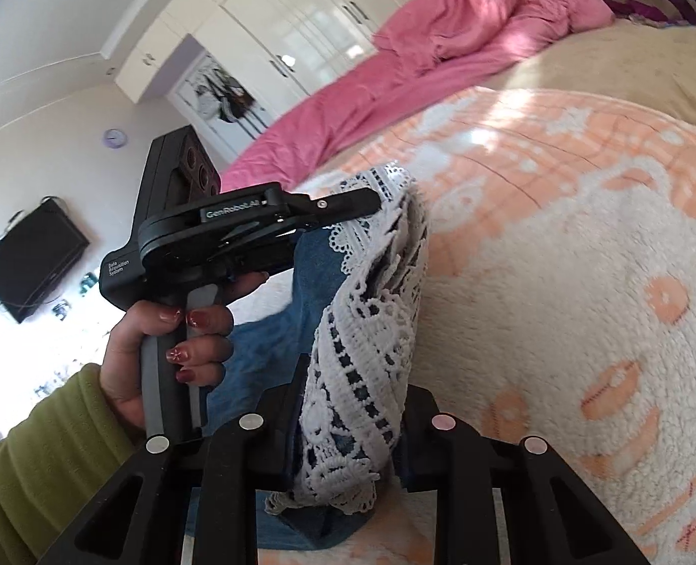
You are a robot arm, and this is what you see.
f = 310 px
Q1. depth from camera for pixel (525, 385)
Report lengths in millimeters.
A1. 109 millimeters

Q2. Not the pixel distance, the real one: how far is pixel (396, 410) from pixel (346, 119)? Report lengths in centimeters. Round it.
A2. 82 centimeters

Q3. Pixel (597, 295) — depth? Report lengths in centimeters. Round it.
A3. 11 centimeters

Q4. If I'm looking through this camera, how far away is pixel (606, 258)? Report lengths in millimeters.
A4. 117 millimeters

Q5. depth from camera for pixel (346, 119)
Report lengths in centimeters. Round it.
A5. 75 centimeters

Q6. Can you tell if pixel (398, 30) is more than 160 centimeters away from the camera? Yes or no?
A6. No

